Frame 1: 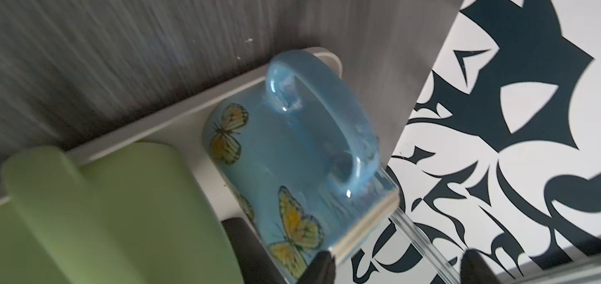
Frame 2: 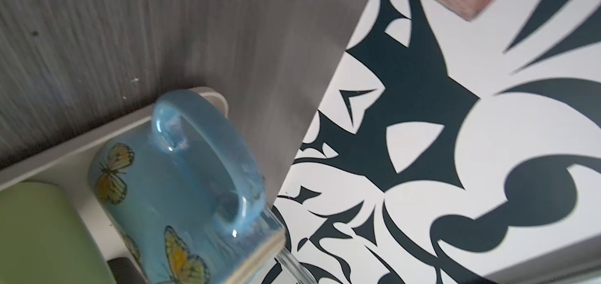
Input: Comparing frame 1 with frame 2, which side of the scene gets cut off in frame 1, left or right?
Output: Right.
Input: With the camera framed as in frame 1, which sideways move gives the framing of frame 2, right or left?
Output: Right.
